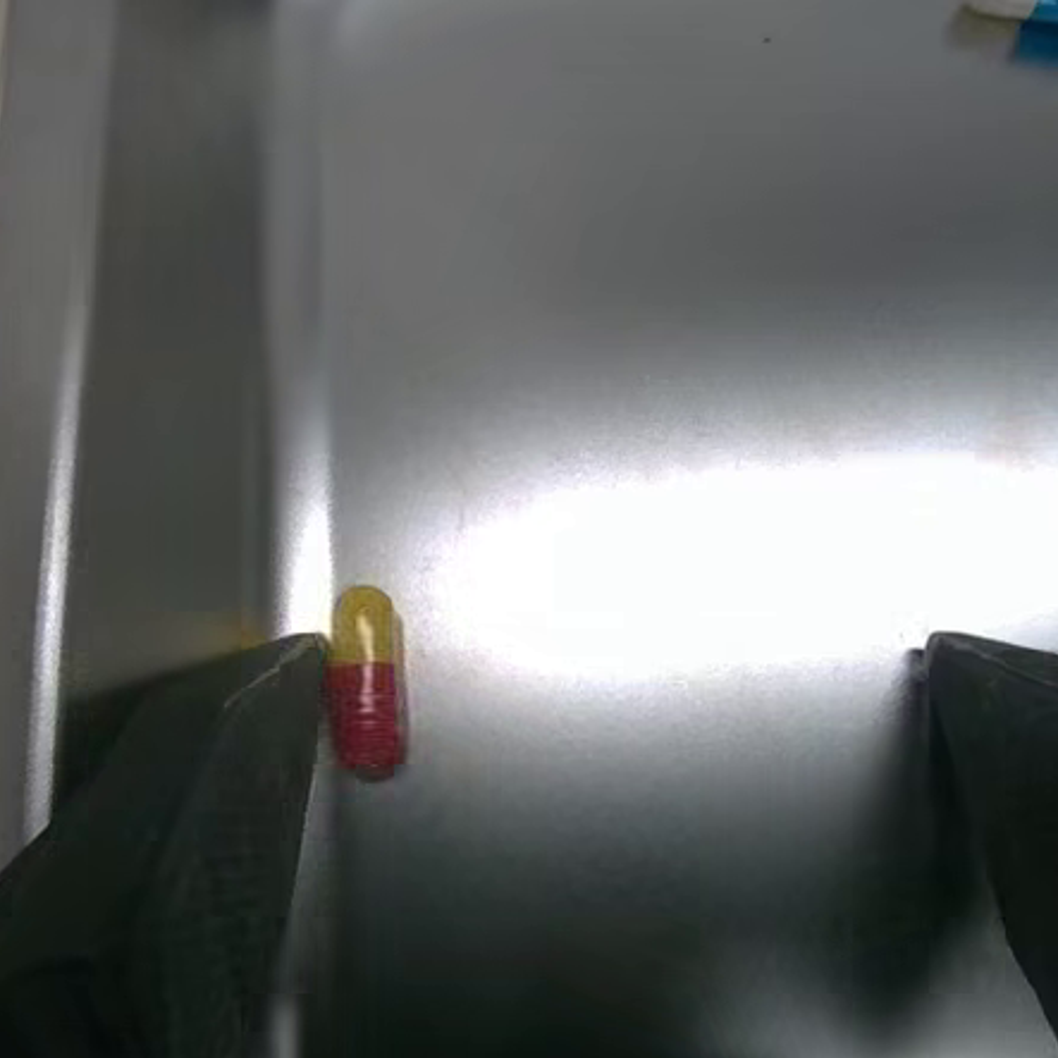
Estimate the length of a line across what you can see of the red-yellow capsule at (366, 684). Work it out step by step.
Real size ≈ 2.1 cm
Edge pixels: (366, 586), (366, 777)
Size in the image = 777 − 586 = 191 px
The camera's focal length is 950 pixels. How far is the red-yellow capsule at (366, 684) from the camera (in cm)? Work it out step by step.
Depth = focal length × real size ÷ size in the image = 950 × 2.1 ÷ 191 = 10.4 cm
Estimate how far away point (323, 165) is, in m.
0.12
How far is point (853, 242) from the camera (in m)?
0.12
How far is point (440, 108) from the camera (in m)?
0.12
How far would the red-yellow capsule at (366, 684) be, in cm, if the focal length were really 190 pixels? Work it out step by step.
Depth = focal length × real size ÷ size in the image = 190 × 2.1 ÷ 191 = 2.1 cm
